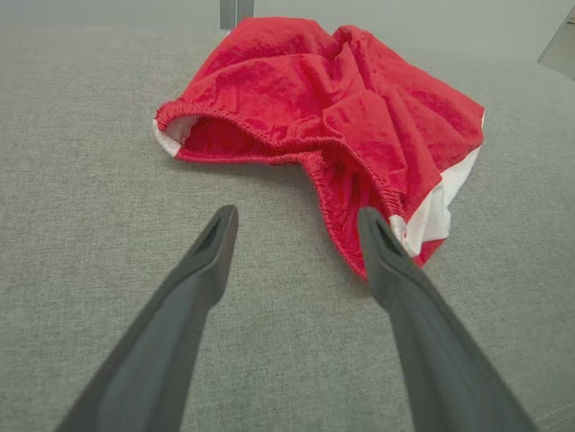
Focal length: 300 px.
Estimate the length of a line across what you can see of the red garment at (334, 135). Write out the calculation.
Physical size ≈ 20.8 cm
Endpoints: (210, 55), (447, 207)
Size in pixels = √((447 − 210)² + (207 − 55)²) = 282 px
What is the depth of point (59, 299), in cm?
14.8
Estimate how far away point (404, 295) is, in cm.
7.2
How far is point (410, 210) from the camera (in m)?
0.182
